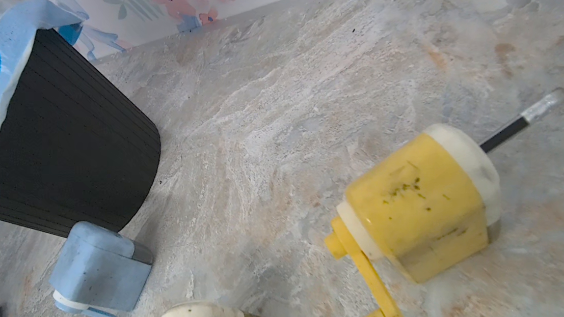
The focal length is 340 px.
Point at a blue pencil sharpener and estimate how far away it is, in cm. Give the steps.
Location: (102, 268)
Opposite edges: (56, 264), (136, 301)
Size in pixels = √((136 − 56)² + (301 − 264)²) = 88 px
Physical size ≈ 8.5 cm
Distance = focal length × physical size ÷ size in pixels = 340 × 8.5 ÷ 88 = 32.8 cm
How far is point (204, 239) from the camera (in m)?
0.34
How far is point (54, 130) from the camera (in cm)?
32.5
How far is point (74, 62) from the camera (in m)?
0.35
